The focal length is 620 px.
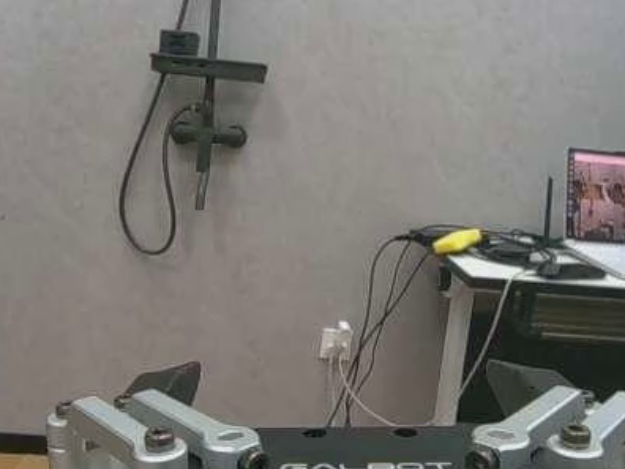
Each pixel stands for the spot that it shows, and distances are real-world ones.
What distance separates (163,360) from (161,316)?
0.427ft

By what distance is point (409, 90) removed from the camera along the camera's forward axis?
1.662 m

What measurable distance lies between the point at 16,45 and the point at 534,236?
1417mm

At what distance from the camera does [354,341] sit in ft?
5.823

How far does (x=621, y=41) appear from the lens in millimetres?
1671

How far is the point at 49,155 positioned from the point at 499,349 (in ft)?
4.169

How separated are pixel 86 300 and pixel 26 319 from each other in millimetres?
174

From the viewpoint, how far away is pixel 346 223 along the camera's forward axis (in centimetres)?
171.7

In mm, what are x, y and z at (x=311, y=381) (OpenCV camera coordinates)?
(-2, 423, 1796)

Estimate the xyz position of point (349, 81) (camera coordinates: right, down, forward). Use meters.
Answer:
(0.099, -0.406, 1.648)

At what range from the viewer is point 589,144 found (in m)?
1.719

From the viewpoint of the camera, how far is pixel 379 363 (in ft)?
5.875

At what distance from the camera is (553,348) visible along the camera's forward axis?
1.585m

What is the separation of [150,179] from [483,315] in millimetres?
935

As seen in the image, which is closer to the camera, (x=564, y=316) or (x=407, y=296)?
(x=564, y=316)

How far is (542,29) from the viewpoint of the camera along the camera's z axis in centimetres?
165.3

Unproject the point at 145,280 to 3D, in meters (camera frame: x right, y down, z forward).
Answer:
(-0.456, 0.126, 1.710)

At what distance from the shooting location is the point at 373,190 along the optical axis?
170.5 centimetres

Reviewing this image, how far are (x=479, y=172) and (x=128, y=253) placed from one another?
3.230ft

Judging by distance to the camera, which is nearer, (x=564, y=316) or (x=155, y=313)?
(x=564, y=316)
